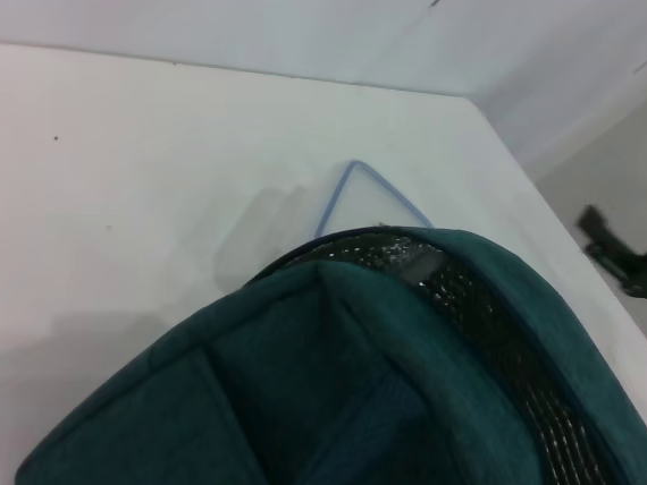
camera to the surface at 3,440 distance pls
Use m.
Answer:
Somewhere near 0.266m.
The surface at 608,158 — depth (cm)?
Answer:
The camera is 156.6cm from the surface at 608,158.
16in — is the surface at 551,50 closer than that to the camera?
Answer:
no
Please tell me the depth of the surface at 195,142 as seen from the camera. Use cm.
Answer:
Approximately 45.0cm.
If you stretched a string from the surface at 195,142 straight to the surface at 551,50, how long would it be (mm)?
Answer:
The distance is about 582mm.
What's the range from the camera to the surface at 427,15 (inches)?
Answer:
Maybe 24.3in.
